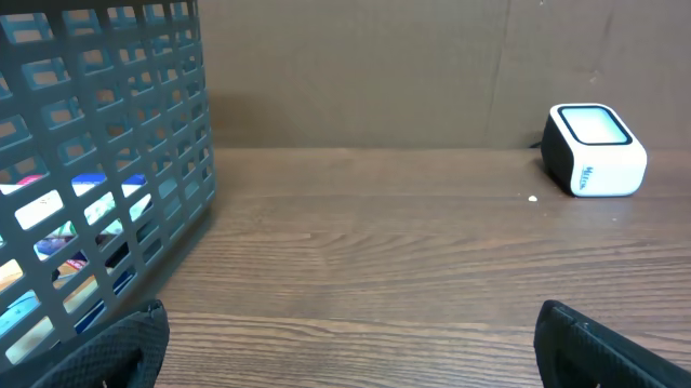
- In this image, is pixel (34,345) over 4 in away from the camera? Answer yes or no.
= Yes.
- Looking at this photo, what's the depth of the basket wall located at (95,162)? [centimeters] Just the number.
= 23.5
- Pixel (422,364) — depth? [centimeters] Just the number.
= 26.3
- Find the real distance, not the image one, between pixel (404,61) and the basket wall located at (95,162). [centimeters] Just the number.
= 45.3
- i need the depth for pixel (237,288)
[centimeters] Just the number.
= 34.0
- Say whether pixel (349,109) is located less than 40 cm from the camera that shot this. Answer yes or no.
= No.
